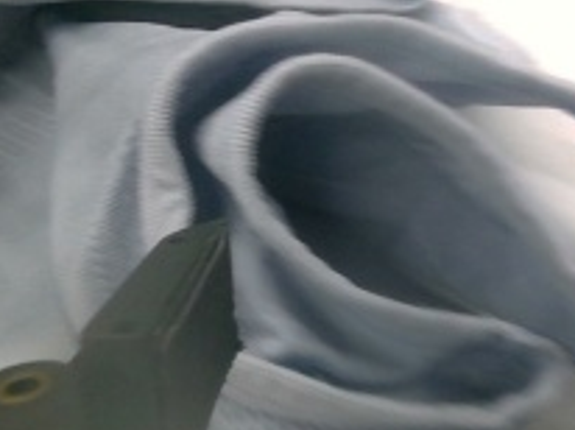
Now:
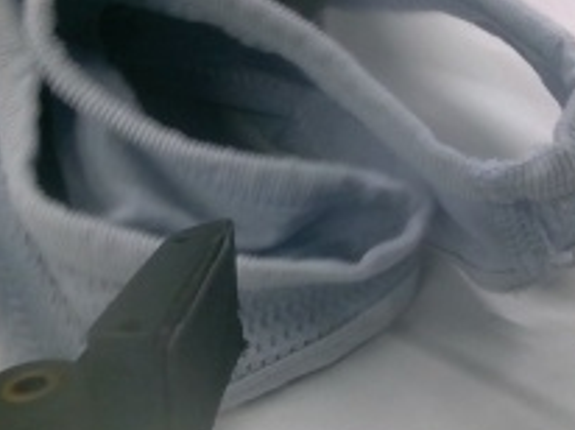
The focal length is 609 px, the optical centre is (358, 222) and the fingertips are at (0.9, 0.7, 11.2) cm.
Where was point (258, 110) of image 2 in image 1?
[371, 220]
